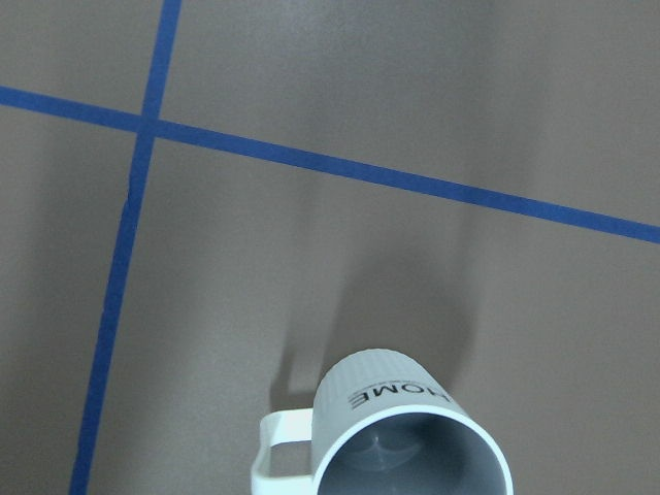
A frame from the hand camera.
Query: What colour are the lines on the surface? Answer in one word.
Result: Blue
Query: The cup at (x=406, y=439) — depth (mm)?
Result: 287 mm.
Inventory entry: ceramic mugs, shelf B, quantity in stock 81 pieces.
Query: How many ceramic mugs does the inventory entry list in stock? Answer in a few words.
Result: 81 pieces
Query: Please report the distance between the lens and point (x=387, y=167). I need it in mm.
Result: 283 mm.
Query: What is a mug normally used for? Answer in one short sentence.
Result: It is used for drinking hot drinks such as coffee or tea.
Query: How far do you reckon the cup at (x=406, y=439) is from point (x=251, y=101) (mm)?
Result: 221 mm.
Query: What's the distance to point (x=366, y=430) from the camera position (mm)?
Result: 285 mm.
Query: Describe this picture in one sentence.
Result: A white mug with the word HOME on it is seen at the bottom of the view, on a plain grey surface crossed by blue lines.
